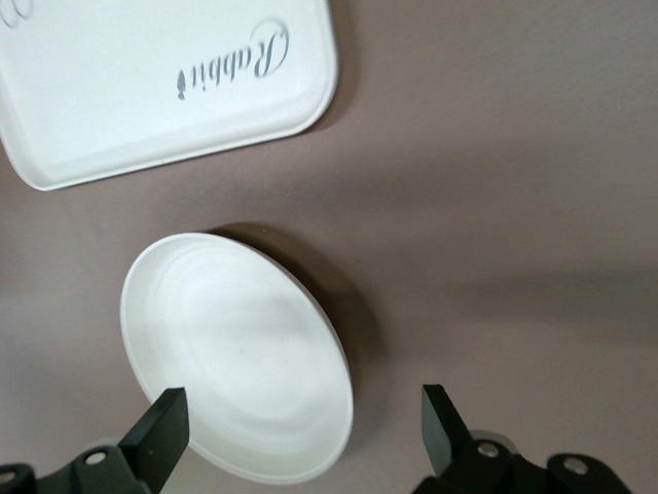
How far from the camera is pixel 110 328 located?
368 mm

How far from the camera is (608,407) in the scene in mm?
202

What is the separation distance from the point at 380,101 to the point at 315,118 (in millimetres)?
37

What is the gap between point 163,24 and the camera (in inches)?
9.47

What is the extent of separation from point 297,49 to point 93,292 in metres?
0.291

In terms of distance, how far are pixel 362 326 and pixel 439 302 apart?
0.053 metres

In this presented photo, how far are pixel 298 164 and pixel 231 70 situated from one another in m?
0.066

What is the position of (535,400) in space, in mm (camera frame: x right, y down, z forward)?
(112, 84, 217)

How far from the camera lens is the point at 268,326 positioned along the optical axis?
0.278 metres

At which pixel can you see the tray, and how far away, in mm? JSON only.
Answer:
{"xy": [155, 83], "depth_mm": 257}

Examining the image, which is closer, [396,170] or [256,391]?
[396,170]

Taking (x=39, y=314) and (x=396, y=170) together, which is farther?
(x=39, y=314)

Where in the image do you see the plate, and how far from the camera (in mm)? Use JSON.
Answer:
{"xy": [235, 356], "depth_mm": 303}

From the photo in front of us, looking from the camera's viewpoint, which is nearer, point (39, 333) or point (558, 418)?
point (558, 418)

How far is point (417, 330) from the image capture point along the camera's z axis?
235 mm

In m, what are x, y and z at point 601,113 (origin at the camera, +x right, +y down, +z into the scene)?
(0.115, -0.057, 0.167)

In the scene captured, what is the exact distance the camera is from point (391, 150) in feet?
0.688

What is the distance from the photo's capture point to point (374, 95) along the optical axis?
20.4 cm

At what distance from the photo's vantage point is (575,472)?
0.302ft
